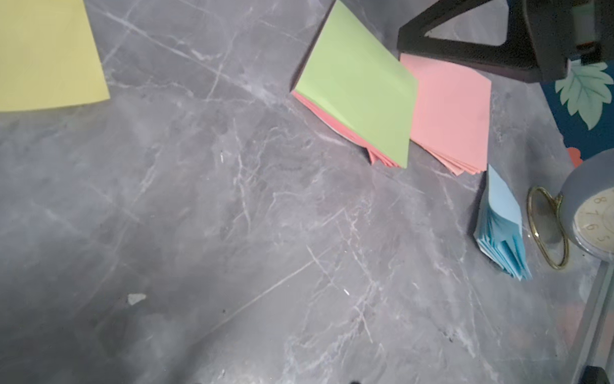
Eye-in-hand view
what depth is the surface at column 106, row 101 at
12 cm or so.
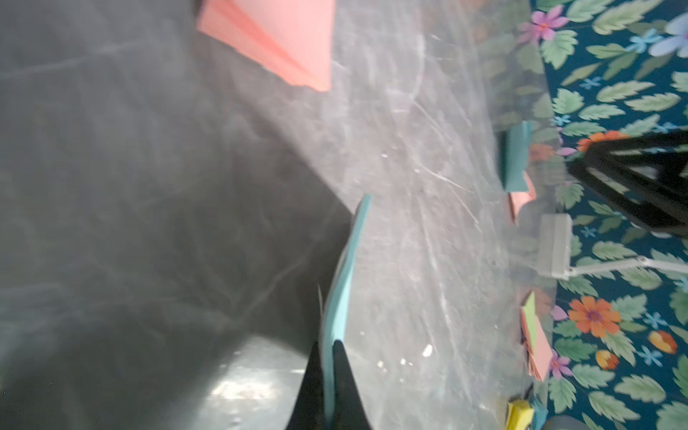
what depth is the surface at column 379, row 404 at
6 cm or so.
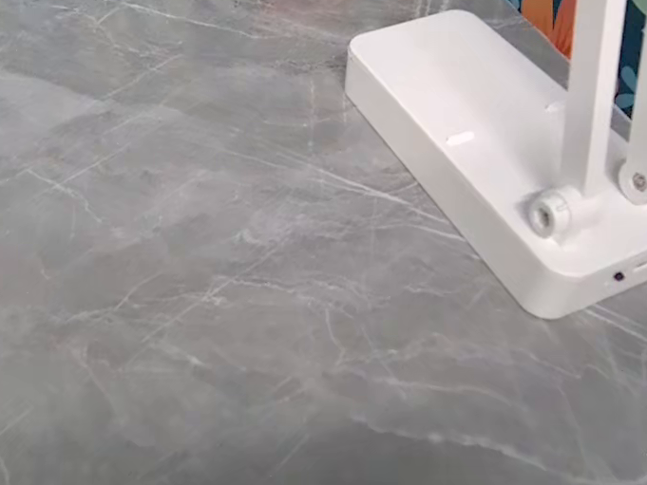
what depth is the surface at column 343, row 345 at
22 cm or so.
